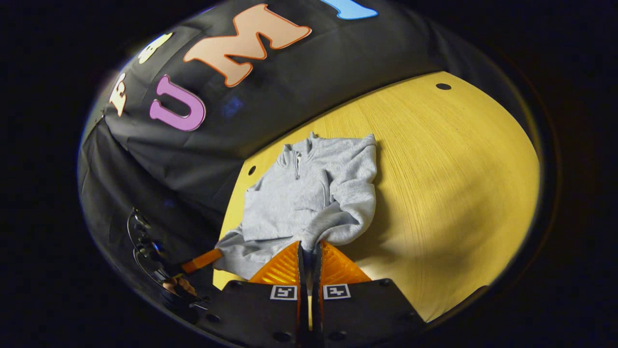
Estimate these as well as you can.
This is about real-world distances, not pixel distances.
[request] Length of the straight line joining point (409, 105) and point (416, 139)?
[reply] approx. 168 mm
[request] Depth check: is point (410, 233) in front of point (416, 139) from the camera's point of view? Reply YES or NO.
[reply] YES
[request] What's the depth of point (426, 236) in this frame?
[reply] approx. 183 mm
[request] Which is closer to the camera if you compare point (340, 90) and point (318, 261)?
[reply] point (318, 261)
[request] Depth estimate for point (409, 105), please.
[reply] approx. 348 mm
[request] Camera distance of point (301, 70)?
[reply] approx. 392 mm
